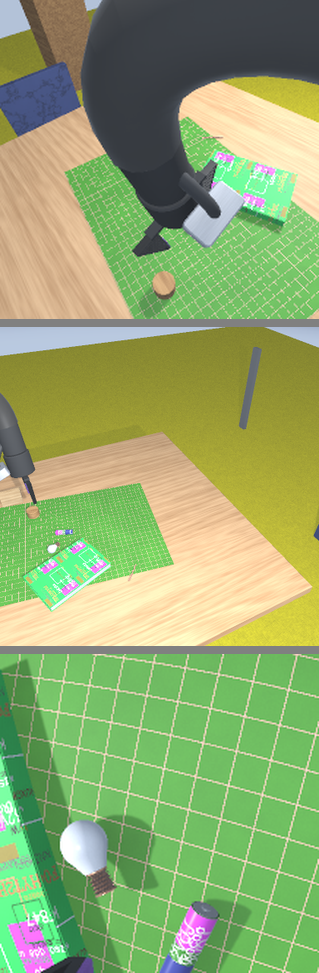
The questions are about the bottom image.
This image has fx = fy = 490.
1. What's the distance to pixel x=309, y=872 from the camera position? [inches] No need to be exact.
Approx. 8 inches.
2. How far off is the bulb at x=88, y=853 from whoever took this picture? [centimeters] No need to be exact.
Approx. 23 centimeters.
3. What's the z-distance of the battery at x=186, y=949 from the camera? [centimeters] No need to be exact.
Approx. 22 centimeters.
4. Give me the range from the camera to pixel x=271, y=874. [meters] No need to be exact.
Approx. 0.21 meters.
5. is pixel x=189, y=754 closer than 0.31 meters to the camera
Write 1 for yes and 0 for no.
1
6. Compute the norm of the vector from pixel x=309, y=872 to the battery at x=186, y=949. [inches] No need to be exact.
Approx. 3 inches.
